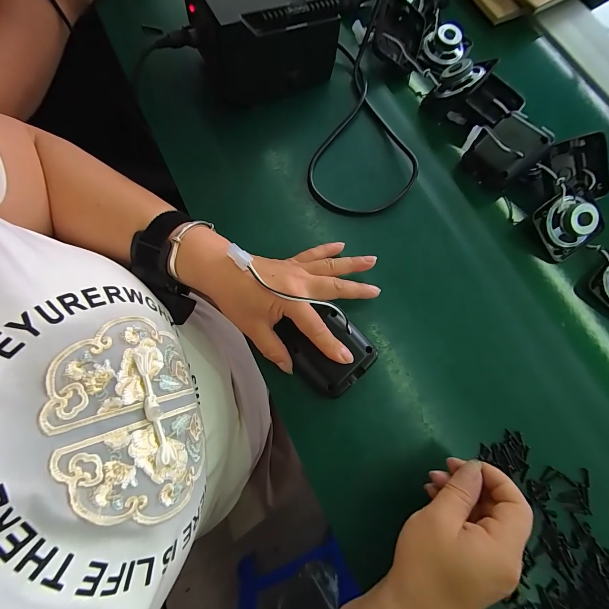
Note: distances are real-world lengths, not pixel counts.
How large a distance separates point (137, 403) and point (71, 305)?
75 millimetres

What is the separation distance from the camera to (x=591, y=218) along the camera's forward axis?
0.31 meters

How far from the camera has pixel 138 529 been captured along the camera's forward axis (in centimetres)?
17.5

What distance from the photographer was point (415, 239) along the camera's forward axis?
0.33 metres

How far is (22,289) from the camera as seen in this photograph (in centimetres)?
16.6

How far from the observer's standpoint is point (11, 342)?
15.8 cm

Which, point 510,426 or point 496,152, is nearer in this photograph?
point 510,426

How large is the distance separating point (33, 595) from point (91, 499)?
1.50 inches

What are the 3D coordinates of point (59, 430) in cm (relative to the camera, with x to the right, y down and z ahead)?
(-13.8, 7.1, 16.8)

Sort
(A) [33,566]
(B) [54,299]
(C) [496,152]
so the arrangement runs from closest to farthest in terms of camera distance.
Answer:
1. (A) [33,566]
2. (B) [54,299]
3. (C) [496,152]

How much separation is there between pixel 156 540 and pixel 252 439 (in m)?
0.21

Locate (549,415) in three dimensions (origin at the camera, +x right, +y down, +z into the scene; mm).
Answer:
(234, 106, 285)

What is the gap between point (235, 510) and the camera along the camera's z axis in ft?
1.38

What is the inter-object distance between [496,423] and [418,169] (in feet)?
0.92

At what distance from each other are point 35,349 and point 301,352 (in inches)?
7.17

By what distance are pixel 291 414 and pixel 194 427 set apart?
96 millimetres

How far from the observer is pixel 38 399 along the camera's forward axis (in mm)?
165

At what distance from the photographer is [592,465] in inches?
10.75

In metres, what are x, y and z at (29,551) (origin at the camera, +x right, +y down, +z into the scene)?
(-0.132, 0.119, 0.143)

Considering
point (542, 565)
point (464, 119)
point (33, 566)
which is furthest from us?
point (464, 119)

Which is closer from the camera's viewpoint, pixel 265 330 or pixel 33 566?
pixel 33 566

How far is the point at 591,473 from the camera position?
27.2 centimetres

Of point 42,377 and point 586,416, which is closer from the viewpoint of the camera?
point 42,377
